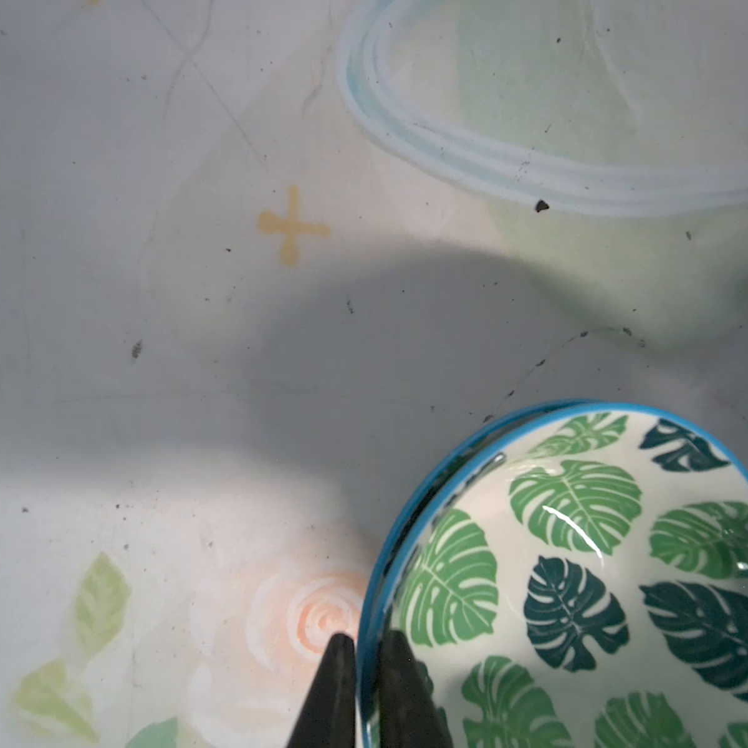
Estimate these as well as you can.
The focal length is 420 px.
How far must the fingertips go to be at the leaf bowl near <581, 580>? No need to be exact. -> Approximately 9 cm.
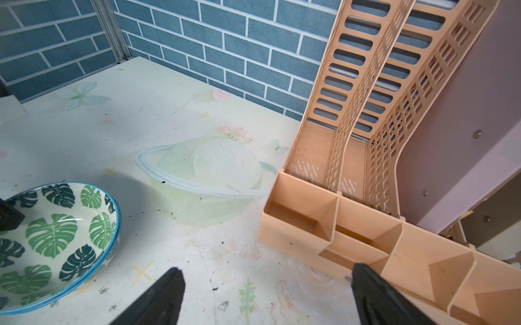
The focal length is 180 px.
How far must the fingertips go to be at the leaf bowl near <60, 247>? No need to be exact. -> Approximately 28 cm.
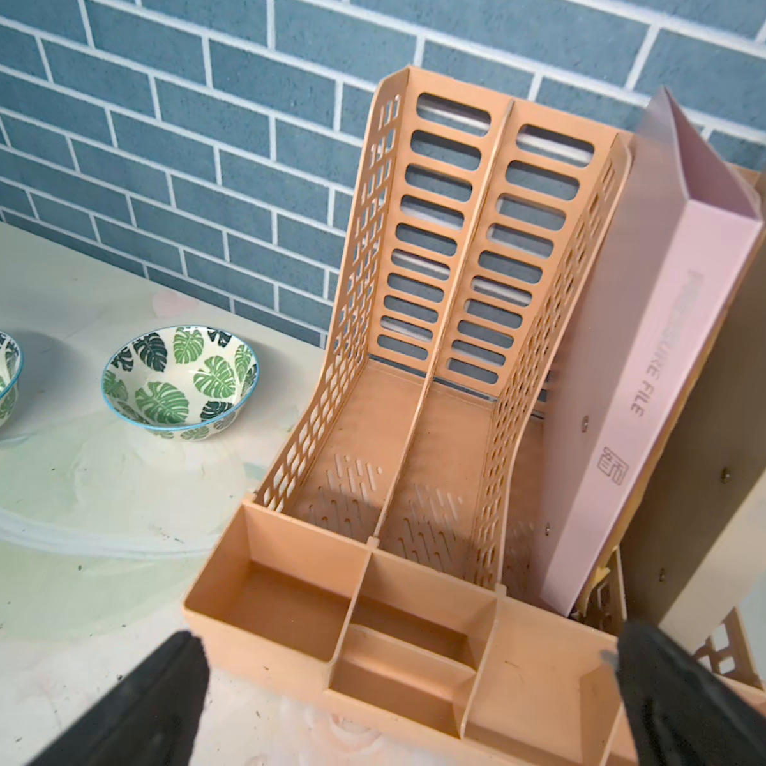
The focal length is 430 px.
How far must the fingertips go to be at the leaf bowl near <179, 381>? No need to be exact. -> Approximately 41 cm.
